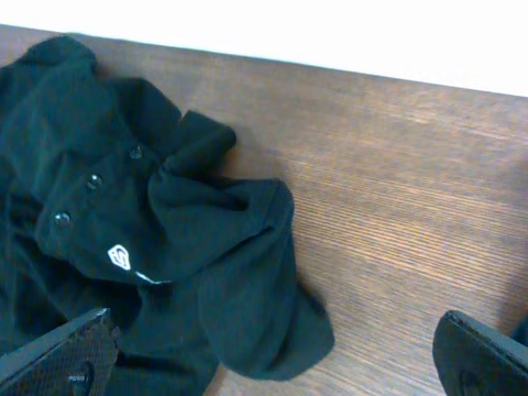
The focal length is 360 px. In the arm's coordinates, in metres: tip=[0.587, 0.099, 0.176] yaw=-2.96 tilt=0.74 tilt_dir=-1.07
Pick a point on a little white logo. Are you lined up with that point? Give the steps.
Little white logo: at (118, 253)
Where the gripper would land if it went straight down: (342, 306)
Offset right in the image ~ -0.175 m
Offset up in the image ~ 0.038 m
Image right, in the arm's axes = (cos(yaw), sin(yaw)) = (cos(-2.96), sin(-2.96)) = (-0.984, -0.181)
Image up, in the arm's axes = (-sin(yaw), cos(yaw)) = (0.181, -0.984)
Move = offset right * image right + offset up * image up = -0.175 * (-0.984, -0.181) + 0.038 * (0.181, -0.984) = (0.179, -0.006) m
Goal = tip + move = (0.587, 0.099) + (0.179, -0.006) = (0.766, 0.093) m
Length of the move = sqrt(0.179**2 + (-0.006)**2) = 0.179 m
Lined up (within 0.02 m)? 0.179 >= 0.02, so no
